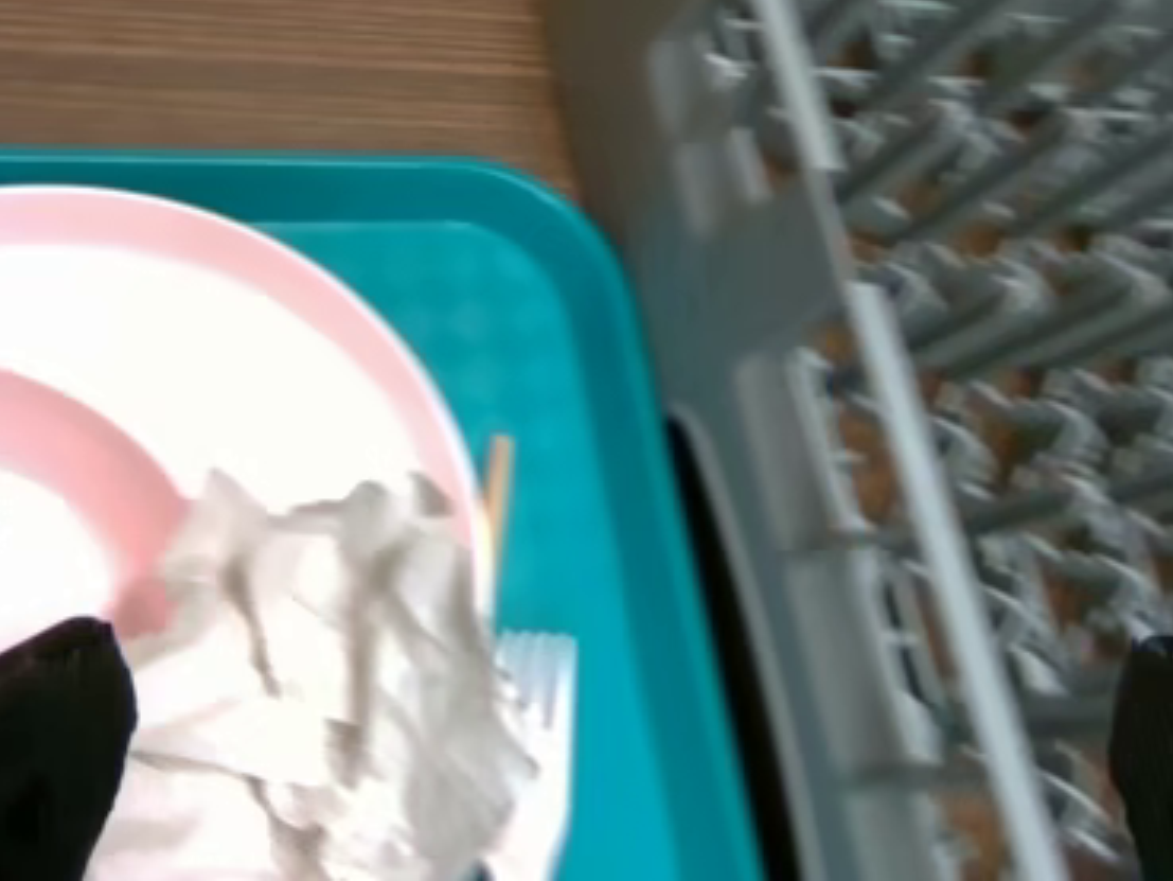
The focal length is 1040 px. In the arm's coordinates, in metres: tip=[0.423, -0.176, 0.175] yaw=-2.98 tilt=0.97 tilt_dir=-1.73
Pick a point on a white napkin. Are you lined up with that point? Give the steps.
White napkin: at (329, 764)
Going straight down, the gripper lands at: (386, 729)
Offset right in the image: about -0.007 m
Offset up in the image: about -0.006 m
Image right, in the arm's axes = (cos(yaw), sin(yaw)) = (cos(-2.98), sin(-2.98)) = (-0.987, -0.161)
Image up, in the arm's axes = (-sin(yaw), cos(yaw)) = (0.161, -0.987)
Move = offset right * image right + offset up * image up = -0.007 * (-0.987, -0.161) + (-0.006) * (0.161, -0.987) = (0.006, 0.007) m
New position = tip + move = (0.423, -0.176) + (0.006, 0.007) = (0.429, -0.169) m
Length of the move = sqrt(0.006^2 + 0.007^2) = 0.009 m
Lined up (within 0.02 m)? 0.009 < 0.02, so yes
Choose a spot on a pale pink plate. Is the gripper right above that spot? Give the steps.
Pale pink plate: at (103, 291)
Going straight down, the gripper lands at: (386, 729)
Offset right in the image: about -0.063 m
Offset up in the image: about 0.097 m
Image right, in the arm's axes = (cos(yaw), sin(yaw)) = (cos(-2.98), sin(-2.98)) = (-0.987, -0.161)
Image up, in the arm's axes = (-sin(yaw), cos(yaw)) = (0.161, -0.987)
Move = offset right * image right + offset up * image up = -0.063 * (-0.987, -0.161) + 0.097 * (0.161, -0.987) = (0.078, -0.086) m
New position = tip + move = (0.423, -0.176) + (0.078, -0.086) = (0.501, -0.262) m
Length of the move = sqrt(0.078^2 + (-0.086)^2) = 0.116 m
Lined up (within 0.02 m)? 0.116 >= 0.02, so no
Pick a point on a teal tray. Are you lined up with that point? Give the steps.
Teal tray: at (456, 243)
Going straight down, the gripper lands at: (386, 729)
Offset right in the image: about 0.024 m
Offset up in the image: about 0.138 m
Image right, in the arm's axes = (cos(yaw), sin(yaw)) = (cos(-2.98), sin(-2.98)) = (-0.987, -0.161)
Image up, in the arm's axes = (-sin(yaw), cos(yaw)) = (0.161, -0.987)
Move = offset right * image right + offset up * image up = 0.024 * (-0.987, -0.161) + 0.138 * (0.161, -0.987) = (-0.001, -0.140) m
New position = tip + move = (0.423, -0.176) + (-0.001, -0.140) = (0.422, -0.316) m
Length of the move = sqrt((-0.001)^2 + (-0.140)^2) = 0.140 m
Lined up (within 0.02 m)? 0.140 >= 0.02, so no
